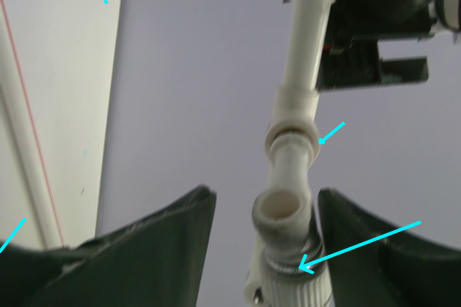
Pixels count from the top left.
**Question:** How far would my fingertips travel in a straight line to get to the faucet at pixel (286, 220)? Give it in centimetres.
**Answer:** 5.0 cm

